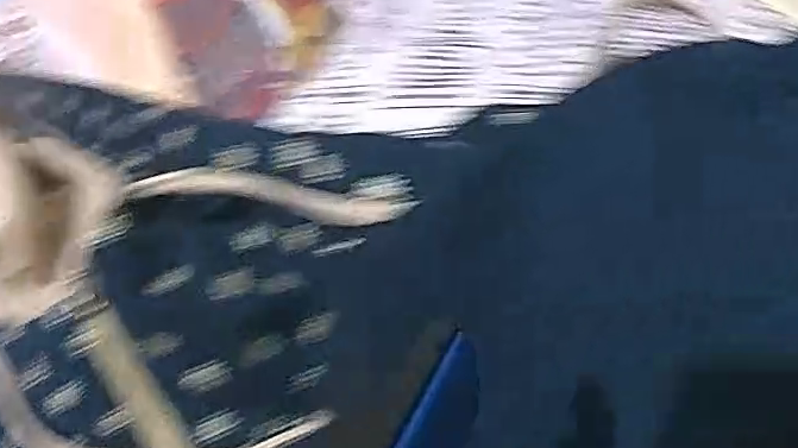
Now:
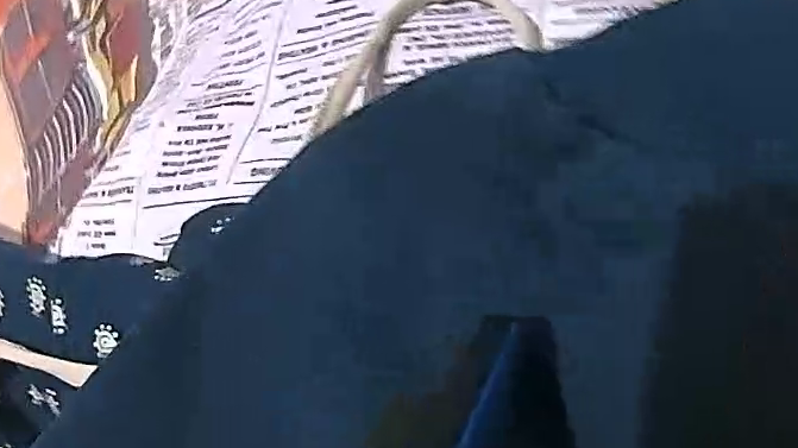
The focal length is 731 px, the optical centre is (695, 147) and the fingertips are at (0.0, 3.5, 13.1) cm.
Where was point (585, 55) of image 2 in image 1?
[782, 47]
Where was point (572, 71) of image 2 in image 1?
[776, 54]
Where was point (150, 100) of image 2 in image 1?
[354, 35]
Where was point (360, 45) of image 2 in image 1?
[591, 21]
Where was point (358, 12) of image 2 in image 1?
out of view
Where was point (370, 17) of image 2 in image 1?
[594, 4]
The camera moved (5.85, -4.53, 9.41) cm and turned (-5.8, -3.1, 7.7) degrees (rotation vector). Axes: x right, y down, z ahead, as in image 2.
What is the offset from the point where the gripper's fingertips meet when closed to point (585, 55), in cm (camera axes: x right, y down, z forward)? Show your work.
Match in image 1: (782, 47)
Lens distortion: small
With the camera's turn undone = (782, 47) rotated by (5.8, 3.1, -7.7) degrees = (805, -44)
Shift in x = 805 − 585 = 220 px
Pixels from centre = 805 − 695 = 110 px
Depth = (focal length × move right − pixels from centre × move ahead) ÷ shift = (731 × 5.85 − 110 × 9.41) ÷ 220 = (4276.35 − 1035.1) ÷ 220 = 3241.25 ÷ 220 = 14.7 cm
Right of the camera = (x − centre x) × depth ÷ focal length = (585 − 695) × 14.7 ÷ 731 = -2.2 cm
Down from the camera = (y − centre y) × depth ÷ focal length = (55 − 147) × 14.7 ÷ 731 = -1.9 cm
From the fingertips = (right, down, depth) − fingertips = (-2.2, -1.9, 14.7) − (0.0, 3.5, 13.1) = (-2.2, -5.4, 1.6) cm
Would closing now pinch that exact spot? no
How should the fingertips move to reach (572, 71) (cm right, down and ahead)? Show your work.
Match in image 1: (776, 54)
Lens distortion: small
With the camera's turn undone = (776, 54) rotated by (5.8, 3.1, -7.7) degrees = (800, -36)
Shift in x = 800 − 572 = 228 px
Pixels from centre = 800 − 695 = 105 px
Depth = (focal length × move right − pixels from centre × move ahead) ÷ shift = (731 × 5.85 − 105 × 9.41) ÷ 228 = (4276.35 − 988.05) ÷ 228 = 3288.3 ÷ 228 = 14.4 cm
Right of the camera = (x − centre x) × depth ÷ focal length = (572 − 695) × 14.4 ÷ 731 = -2.4 cm
Down from the camera = (y − centre y) × depth ÷ focal length = (71 − 147) × 14.4 ÷ 731 = -1.5 cm
From the fingertips = (right, down, depth) − fingertips = (-2.4, -1.5, 14.4) − (0.0, 3.5, 13.1) = (-2.4, -5.0, 1.3) cm
Would closing now pinch that exact spot? no
